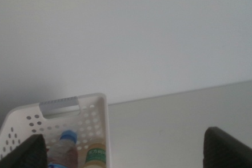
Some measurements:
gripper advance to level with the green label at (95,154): 28.1cm
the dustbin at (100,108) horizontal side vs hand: left
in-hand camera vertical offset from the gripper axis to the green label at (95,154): 20.8cm down
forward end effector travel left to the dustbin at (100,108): 33.5cm
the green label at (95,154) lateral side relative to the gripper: left
